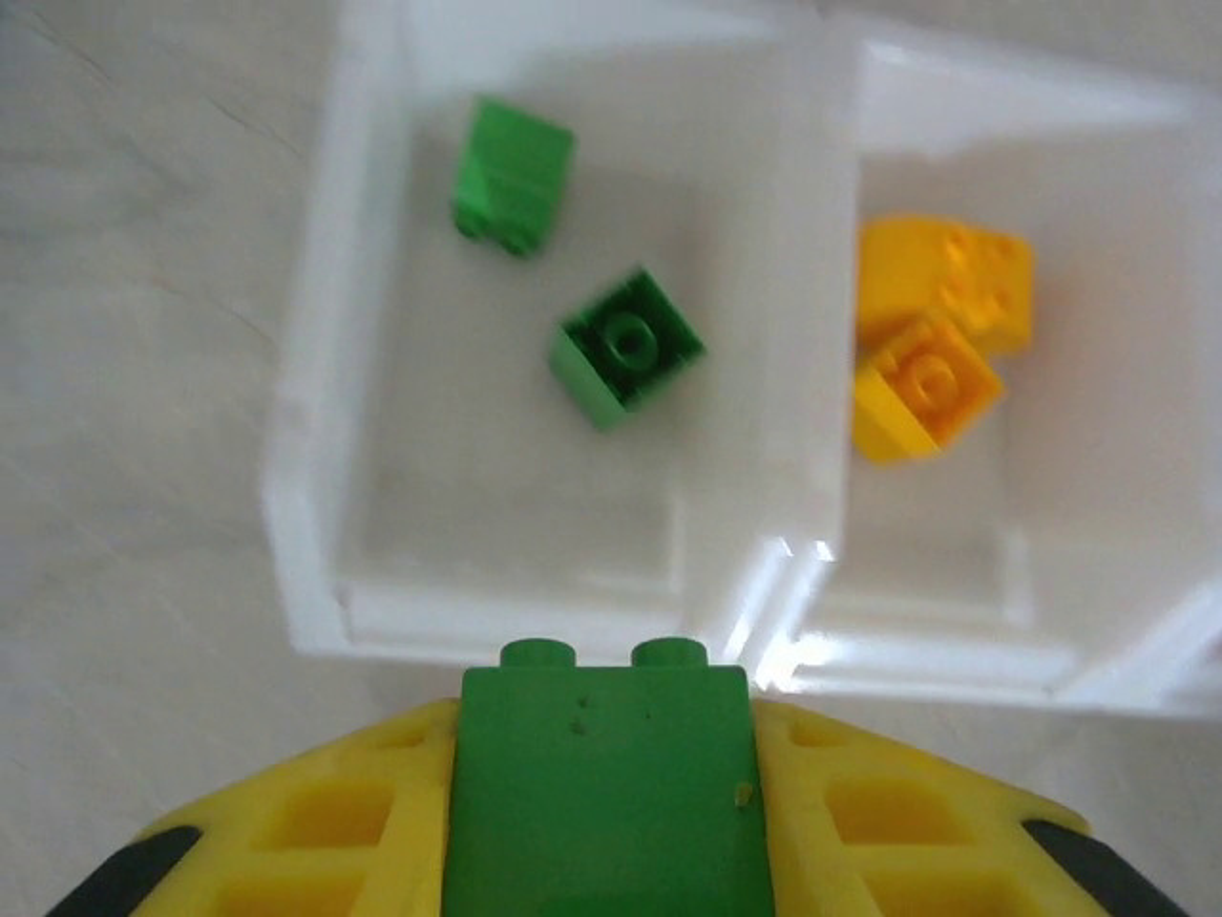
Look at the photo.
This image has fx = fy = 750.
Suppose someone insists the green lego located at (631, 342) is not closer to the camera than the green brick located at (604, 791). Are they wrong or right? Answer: right
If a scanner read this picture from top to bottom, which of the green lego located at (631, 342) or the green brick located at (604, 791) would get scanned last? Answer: the green brick
